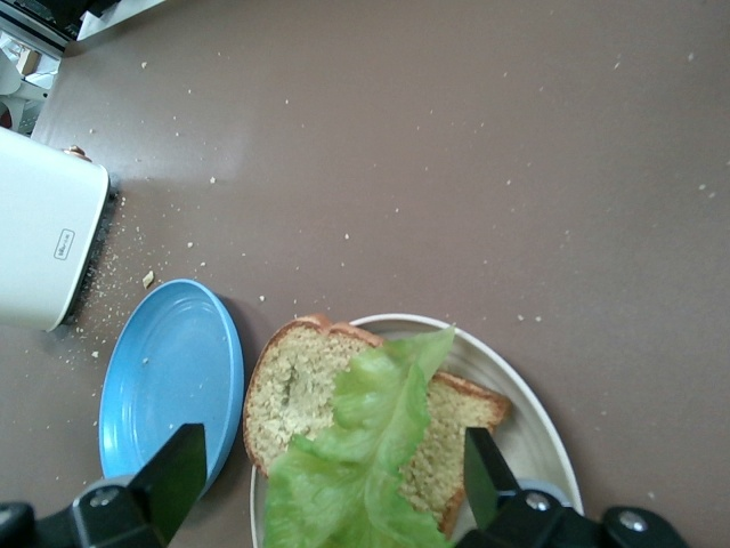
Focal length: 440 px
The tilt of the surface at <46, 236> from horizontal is 88 deg.
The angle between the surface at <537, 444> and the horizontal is 43 deg.
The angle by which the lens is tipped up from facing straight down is 39 deg.
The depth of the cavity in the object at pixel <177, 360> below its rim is 0.9 in.
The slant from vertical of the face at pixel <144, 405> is 85 deg.
